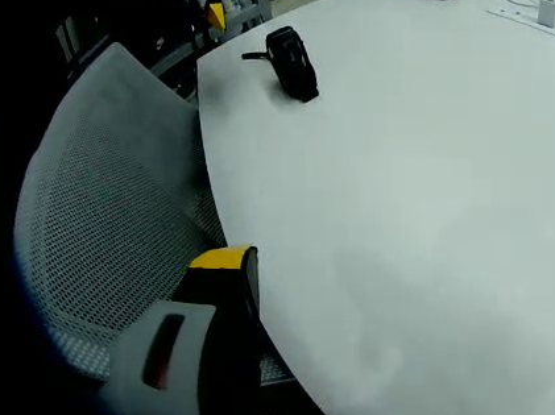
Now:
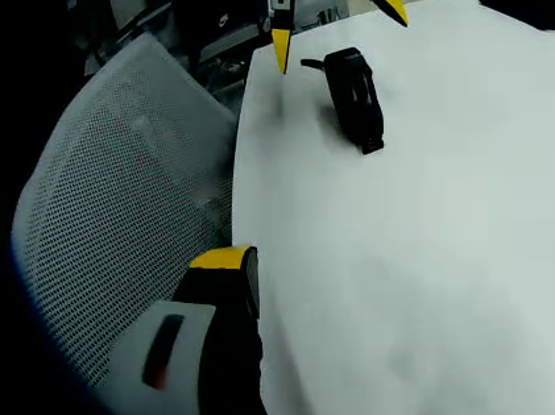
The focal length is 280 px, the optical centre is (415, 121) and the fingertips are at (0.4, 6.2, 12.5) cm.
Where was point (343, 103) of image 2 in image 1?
[284, 67]
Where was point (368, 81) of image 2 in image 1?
[301, 46]
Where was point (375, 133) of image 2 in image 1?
[310, 84]
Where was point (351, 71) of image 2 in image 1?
[288, 41]
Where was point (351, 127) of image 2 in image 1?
[292, 84]
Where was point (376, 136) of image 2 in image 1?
[311, 86]
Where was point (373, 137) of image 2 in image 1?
[310, 89]
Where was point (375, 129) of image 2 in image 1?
[310, 81]
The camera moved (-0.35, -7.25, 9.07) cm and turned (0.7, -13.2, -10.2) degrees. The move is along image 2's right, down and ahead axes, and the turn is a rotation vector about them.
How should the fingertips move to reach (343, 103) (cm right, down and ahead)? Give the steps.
Match in image 1: (284, 67)
Lens distortion: too large to triangulate
Depth ≈ 27.6 cm
Right of the camera ≈ -7.3 cm
Down from the camera ≈ -1.8 cm
Offset = (right, down, depth) - fingertips = (-7.3, -1.8, 27.6) - (0.4, 6.2, 12.5) = (-7.7, -8.0, 15.1) cm
Between the fingers? no
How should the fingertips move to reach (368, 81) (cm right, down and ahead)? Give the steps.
Match in image 1: (301, 46)
Lens distortion: too large to triangulate
Depth ≈ 27.3 cm
Right of the camera ≈ -4.7 cm
Down from the camera ≈ -4.0 cm
Offset = (right, down, depth) - fingertips = (-4.7, -4.0, 27.3) - (0.4, 6.2, 12.5) = (-5.1, -10.2, 14.8) cm
Between the fingers? no
